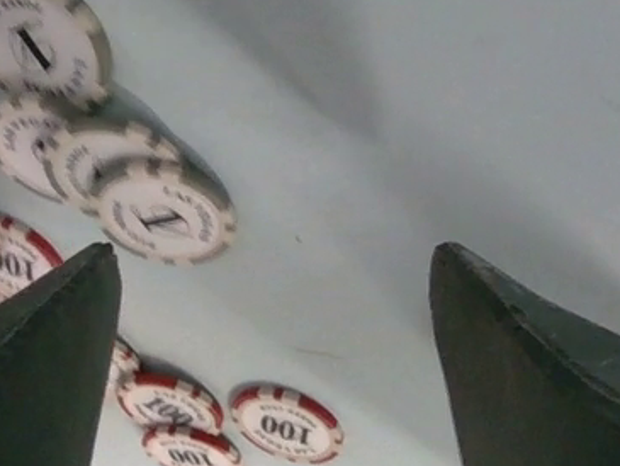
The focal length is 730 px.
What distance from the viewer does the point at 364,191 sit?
178mm

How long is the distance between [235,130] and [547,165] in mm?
72

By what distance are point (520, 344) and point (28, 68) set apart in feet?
0.460

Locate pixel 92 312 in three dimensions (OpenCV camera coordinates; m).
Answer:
(-0.039, 0.014, 0.131)

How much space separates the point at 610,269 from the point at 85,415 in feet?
0.392

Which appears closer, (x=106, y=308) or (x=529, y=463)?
(x=529, y=463)

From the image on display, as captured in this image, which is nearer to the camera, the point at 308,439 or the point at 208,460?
the point at 308,439

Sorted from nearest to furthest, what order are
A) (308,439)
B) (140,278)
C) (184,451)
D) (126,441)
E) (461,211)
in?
(461,211) → (140,278) → (308,439) → (184,451) → (126,441)

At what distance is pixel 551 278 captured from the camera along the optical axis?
18.0 centimetres

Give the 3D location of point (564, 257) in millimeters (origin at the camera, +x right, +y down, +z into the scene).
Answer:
(59, 5, 174)

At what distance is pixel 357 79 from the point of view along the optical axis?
156mm

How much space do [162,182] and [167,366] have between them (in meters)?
0.095

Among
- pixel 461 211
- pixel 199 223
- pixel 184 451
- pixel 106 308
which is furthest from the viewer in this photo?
pixel 184 451

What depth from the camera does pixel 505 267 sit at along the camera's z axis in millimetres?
182

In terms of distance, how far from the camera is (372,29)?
147 millimetres

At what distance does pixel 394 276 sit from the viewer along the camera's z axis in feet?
0.640

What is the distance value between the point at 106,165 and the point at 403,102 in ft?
0.264

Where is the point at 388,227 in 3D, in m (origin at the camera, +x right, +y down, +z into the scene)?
(0.019, -0.002, 0.183)

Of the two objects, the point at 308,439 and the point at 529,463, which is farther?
the point at 308,439

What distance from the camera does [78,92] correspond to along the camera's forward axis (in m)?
0.181

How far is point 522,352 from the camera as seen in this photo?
0.097 m

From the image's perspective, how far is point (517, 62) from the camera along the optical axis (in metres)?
0.143

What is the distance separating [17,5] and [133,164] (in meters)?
0.047
